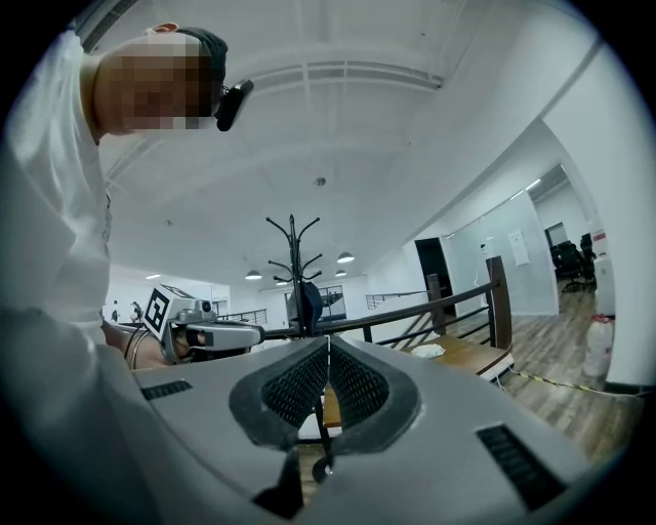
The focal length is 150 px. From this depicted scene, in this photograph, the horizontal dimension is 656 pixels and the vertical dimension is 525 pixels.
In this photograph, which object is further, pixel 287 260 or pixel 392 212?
pixel 287 260

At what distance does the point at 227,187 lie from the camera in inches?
106.02

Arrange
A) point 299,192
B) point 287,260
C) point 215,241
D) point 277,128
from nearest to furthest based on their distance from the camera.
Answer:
1. point 277,128
2. point 299,192
3. point 215,241
4. point 287,260

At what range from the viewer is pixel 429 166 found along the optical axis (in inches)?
77.74

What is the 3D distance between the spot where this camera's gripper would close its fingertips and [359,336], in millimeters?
2800

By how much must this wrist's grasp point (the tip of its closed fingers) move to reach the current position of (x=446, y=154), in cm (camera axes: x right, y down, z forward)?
(162.7, -150.6, 146.1)

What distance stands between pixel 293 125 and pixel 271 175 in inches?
44.60

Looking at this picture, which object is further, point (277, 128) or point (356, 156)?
point (356, 156)

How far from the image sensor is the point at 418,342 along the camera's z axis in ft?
7.855

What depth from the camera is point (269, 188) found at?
3054mm

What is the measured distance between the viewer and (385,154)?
261.7 cm

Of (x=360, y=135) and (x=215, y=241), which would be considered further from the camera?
(x=215, y=241)

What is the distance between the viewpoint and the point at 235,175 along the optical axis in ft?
8.217

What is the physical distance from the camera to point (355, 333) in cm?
256.0

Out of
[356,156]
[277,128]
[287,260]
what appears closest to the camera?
[277,128]

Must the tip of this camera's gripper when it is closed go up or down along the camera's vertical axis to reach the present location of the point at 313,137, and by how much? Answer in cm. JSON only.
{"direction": "up", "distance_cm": 205.8}

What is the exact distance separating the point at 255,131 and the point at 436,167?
109.64 inches

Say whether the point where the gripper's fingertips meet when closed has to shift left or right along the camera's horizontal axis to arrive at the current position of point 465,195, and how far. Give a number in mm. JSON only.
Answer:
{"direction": "right", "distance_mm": 1848}

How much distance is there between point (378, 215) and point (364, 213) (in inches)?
18.83

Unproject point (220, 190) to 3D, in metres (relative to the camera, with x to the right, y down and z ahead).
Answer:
(-2.265, -1.469, 2.707)

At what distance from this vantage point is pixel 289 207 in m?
3.830

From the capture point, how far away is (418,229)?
8.919 ft

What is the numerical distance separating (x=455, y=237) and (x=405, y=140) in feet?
10.264

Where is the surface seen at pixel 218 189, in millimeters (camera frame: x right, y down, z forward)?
(-2287, -1477, 2662)

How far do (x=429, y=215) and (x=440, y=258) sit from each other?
8.071 ft

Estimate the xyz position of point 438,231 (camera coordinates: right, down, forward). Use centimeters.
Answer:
(327.1, -85.6, 400.8)

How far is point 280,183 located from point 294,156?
2.396 ft
